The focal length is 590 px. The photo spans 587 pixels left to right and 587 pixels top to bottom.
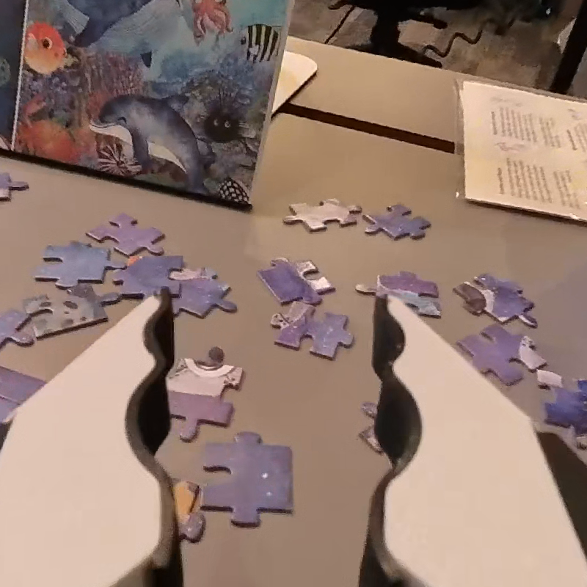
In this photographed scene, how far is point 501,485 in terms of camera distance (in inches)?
3.15

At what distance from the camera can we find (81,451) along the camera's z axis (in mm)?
83

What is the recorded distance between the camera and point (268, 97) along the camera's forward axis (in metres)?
0.337

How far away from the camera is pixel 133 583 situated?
65 mm

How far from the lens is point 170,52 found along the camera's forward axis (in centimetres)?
34.5

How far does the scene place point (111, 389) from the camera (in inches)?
3.82

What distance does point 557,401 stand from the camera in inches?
9.97

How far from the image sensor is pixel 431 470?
82 millimetres
